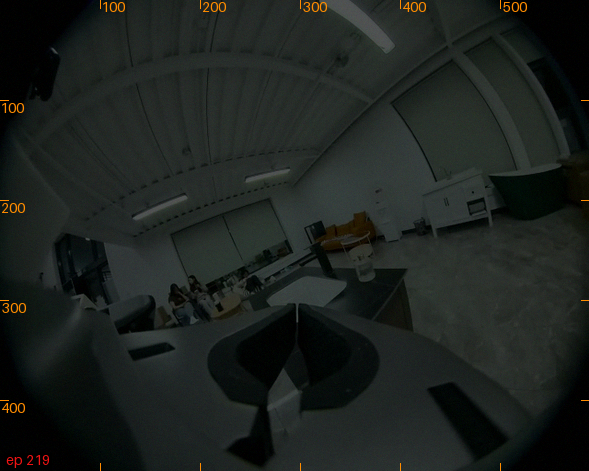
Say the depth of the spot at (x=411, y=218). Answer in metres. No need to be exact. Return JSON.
{"estimate_m": 2.4}
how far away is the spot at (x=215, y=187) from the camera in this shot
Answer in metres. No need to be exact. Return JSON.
{"estimate_m": 3.2}
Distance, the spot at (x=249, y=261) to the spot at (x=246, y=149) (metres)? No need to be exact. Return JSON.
{"estimate_m": 3.4}
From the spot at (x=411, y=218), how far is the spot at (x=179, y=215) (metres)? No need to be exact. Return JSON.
{"estimate_m": 6.1}
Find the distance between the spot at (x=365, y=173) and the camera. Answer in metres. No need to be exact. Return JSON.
{"estimate_m": 2.9}
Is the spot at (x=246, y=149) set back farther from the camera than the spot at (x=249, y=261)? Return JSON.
{"estimate": false}
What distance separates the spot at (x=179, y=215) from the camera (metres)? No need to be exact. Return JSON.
{"estimate_m": 3.5}
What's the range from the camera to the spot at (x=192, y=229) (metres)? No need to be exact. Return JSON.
{"estimate_m": 3.8}
